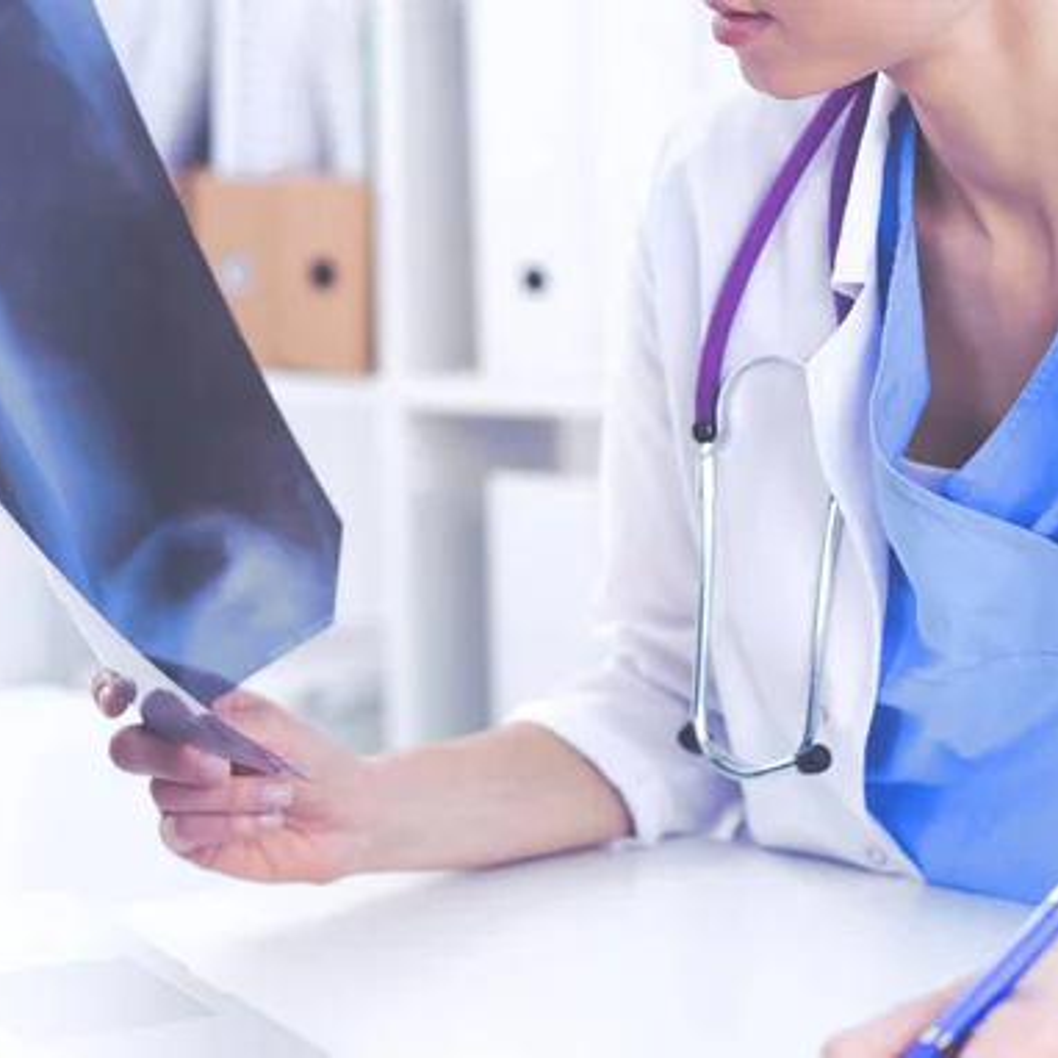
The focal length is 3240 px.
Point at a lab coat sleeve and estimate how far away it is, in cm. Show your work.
Pixel: (643, 596)
Edges: (643, 840), (655, 220)
Span in the image = √((655 - 643)² + (840 - 220)²) = 620 px
Actual span ≈ 30.7 cm
Distance = focal length × actual span / span in the image = 3240 × 30.7 / 620 = 160.4 cm
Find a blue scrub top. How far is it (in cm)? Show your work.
Pixel: (1009, 599)
Edges: (904, 106), (1015, 898)
Span in the image = √((1015 - 904)² + (898 - 106)²) = 800 px
Actual span ≈ 35.3 cm
Distance = focal length × actual span / span in the image = 3240 × 35.3 / 800 = 143.0 cm
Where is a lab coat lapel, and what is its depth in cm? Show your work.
Pixel: (854, 450)
Edges: (848, 799), (882, 78)
Span in the image = √((882 - 848)² + (799 - 78)²) = 722 px
Actual span ≈ 32.8 cm
Distance = focal length × actual span / span in the image = 3240 × 32.8 / 722 = 147.2 cm
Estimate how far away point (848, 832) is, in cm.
150.9
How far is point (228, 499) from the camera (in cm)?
137.3
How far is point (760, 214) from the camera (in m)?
1.53
